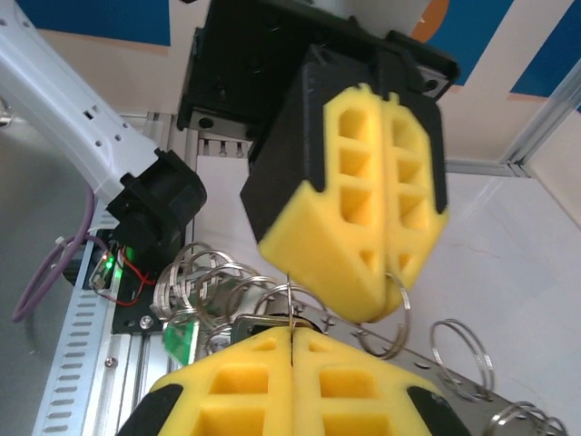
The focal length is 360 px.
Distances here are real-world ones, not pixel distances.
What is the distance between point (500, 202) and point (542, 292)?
0.199 m

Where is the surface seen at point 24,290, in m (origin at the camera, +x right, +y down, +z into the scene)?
(-0.290, 0.079, 0.386)

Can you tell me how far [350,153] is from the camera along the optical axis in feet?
0.318

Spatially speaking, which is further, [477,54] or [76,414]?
[477,54]

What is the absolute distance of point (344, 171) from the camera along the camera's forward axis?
0.328 ft

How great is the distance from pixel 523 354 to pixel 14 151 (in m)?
0.759

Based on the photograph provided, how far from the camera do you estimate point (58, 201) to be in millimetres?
472

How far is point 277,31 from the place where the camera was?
0.107 metres

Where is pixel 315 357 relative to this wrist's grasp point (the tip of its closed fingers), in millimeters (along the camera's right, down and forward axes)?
(4, -5, -20)

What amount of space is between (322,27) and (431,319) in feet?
1.467

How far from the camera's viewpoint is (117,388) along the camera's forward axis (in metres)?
0.343

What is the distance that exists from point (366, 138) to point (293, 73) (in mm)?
37

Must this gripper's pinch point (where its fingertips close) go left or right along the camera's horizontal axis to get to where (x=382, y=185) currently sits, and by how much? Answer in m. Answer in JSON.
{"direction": "right", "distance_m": 0.024}

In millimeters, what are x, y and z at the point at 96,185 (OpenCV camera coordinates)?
(-178, -30, 328)

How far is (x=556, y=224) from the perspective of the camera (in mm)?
664

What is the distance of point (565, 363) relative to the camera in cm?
46.5

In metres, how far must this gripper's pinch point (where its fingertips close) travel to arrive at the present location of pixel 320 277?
0.019

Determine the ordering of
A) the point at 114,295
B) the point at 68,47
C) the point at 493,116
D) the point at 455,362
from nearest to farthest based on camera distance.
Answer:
the point at 114,295 → the point at 455,362 → the point at 68,47 → the point at 493,116

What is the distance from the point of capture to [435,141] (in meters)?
0.113

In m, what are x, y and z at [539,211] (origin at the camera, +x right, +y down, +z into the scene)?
(0.485, -0.013, 0.682)

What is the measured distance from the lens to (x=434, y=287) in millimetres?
506

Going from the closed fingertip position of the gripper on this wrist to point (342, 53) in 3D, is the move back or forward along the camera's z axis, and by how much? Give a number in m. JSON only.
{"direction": "forward", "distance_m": 0.020}

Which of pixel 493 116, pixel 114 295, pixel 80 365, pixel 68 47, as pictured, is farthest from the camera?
pixel 493 116

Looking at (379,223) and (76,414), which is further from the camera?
(76,414)

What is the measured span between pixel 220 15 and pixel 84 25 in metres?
0.544

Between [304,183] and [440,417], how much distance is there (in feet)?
0.183

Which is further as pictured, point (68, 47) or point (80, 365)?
point (68, 47)
